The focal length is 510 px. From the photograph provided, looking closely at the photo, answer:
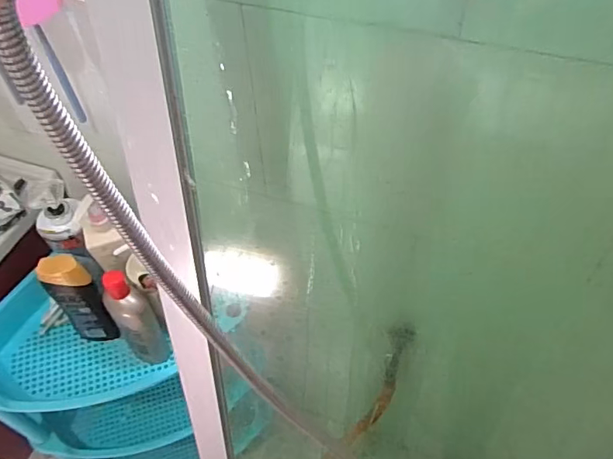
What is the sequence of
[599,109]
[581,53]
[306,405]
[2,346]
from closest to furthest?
[581,53] → [599,109] → [2,346] → [306,405]

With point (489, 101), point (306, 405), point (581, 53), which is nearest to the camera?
point (581, 53)

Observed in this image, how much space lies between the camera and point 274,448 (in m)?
1.445

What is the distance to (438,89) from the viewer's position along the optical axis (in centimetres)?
84.5

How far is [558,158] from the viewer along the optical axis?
33.08 inches

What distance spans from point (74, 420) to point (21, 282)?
324mm

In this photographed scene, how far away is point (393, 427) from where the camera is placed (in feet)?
4.788

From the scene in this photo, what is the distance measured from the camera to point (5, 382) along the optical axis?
83.9 cm

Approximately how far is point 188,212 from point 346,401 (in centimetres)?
106.4

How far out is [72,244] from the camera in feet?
2.754

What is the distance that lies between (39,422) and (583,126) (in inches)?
43.48

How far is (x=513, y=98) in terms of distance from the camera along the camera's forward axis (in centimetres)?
78.7

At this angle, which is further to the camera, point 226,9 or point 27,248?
point 27,248

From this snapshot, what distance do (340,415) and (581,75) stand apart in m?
1.078

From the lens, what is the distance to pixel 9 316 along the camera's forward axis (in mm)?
905

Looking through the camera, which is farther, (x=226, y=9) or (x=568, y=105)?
(x=568, y=105)

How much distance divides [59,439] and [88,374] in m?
0.247

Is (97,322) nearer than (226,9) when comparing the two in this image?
No

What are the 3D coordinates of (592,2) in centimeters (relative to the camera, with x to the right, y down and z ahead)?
(35.7, -28.3, 63.9)

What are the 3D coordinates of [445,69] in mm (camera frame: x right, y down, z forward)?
(219, -252, 805)

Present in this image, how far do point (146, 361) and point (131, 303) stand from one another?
6.00 inches

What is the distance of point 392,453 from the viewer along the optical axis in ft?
4.763

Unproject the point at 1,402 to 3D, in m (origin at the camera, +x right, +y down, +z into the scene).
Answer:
(-0.484, 0.273, 0.810)
